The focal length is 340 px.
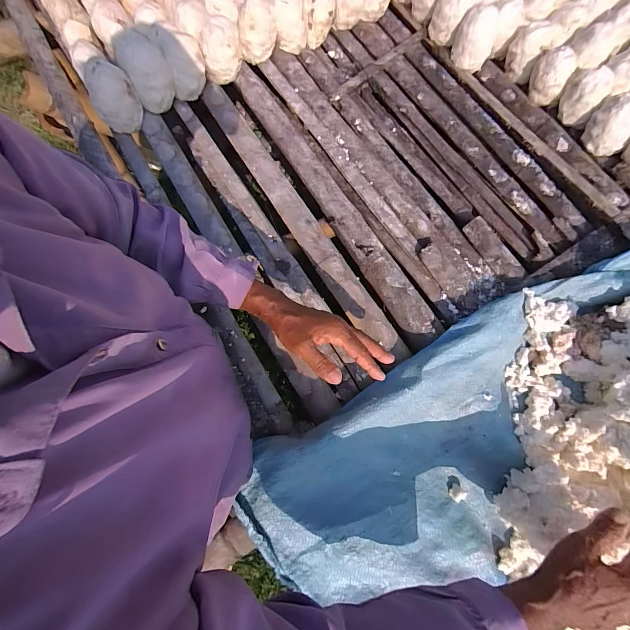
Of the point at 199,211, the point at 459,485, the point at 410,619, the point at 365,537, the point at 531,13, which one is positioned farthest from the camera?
the point at 531,13

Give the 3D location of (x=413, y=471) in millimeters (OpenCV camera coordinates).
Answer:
(144, 228, 498)

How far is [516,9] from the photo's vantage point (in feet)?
2.291

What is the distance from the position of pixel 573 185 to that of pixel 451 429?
52.1cm

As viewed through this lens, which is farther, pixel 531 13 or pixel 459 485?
pixel 531 13

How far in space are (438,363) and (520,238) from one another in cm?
32.3

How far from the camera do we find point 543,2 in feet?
2.292

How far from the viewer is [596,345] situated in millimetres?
528

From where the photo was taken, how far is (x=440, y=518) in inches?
18.79

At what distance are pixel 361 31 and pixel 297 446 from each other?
91.5 cm

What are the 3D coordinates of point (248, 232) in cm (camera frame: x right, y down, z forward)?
(-12.2, -15.3, 63.1)

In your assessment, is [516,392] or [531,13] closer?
[516,392]

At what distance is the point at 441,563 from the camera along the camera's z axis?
463 millimetres

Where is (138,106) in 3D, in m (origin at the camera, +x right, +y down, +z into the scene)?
(-0.338, -0.400, 0.655)

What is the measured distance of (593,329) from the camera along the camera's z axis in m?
0.533

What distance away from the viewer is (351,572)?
0.443 meters

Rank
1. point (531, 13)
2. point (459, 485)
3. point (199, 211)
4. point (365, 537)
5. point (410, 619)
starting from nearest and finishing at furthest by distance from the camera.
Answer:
point (410, 619), point (365, 537), point (459, 485), point (199, 211), point (531, 13)

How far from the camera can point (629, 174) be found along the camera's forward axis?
0.666m

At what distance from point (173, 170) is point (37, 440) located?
65.0cm

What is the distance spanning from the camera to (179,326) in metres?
0.321

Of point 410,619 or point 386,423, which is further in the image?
point 386,423

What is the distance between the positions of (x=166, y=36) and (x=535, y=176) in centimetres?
76.2

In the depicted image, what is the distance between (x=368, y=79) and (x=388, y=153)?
0.642 ft
